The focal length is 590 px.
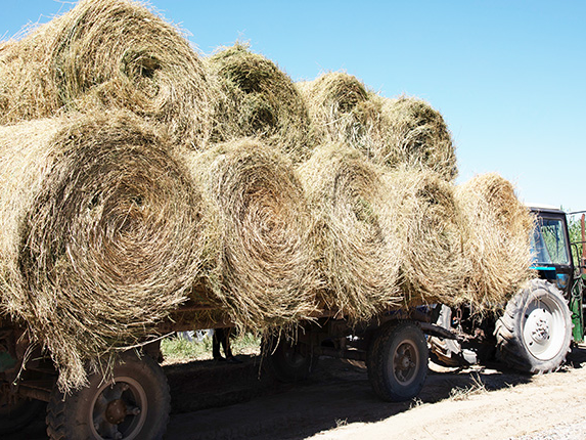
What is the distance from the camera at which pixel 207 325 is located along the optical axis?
481 cm

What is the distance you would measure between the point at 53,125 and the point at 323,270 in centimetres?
261

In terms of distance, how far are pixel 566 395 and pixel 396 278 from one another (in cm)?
310

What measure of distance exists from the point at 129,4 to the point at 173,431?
397cm

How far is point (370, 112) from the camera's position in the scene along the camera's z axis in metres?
7.06

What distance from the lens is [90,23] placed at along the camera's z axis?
15.8ft

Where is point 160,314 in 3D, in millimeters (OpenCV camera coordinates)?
(-903, 643, 3966)

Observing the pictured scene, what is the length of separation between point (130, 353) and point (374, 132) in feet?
13.4

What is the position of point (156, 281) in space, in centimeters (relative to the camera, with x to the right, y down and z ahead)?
(-92, 42, 396)

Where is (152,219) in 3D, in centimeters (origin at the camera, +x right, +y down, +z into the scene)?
(-99, 0, 411)

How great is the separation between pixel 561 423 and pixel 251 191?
3.96 m

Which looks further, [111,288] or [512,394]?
[512,394]

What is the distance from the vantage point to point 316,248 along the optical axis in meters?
5.23

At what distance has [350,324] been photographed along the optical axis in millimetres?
6263

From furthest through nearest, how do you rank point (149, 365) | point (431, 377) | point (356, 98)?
point (431, 377) → point (356, 98) → point (149, 365)

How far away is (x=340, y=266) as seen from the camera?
533 centimetres

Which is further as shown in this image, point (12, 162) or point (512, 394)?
point (512, 394)

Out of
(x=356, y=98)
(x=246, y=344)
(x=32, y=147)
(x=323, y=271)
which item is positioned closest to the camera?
(x=32, y=147)

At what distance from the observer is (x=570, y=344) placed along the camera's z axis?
8864mm

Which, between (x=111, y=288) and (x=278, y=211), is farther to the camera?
(x=278, y=211)

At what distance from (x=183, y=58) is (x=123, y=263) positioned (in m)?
2.22

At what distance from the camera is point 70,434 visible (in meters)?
3.99

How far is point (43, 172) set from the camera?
345 centimetres
